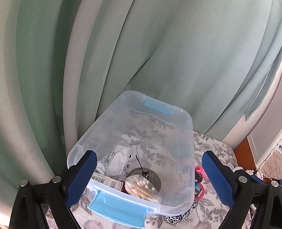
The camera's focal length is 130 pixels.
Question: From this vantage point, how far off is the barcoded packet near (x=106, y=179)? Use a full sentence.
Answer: Along the camera's viewing axis, the barcoded packet near (x=106, y=179) is 207 millimeters out.

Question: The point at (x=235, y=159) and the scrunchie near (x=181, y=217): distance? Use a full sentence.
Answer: The vector from the point at (x=235, y=159) to the scrunchie near (x=181, y=217) has a length of 440 millimeters.

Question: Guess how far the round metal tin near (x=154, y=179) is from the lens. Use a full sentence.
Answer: Measured from the camera, the round metal tin near (x=154, y=179) is 289 millimeters away.

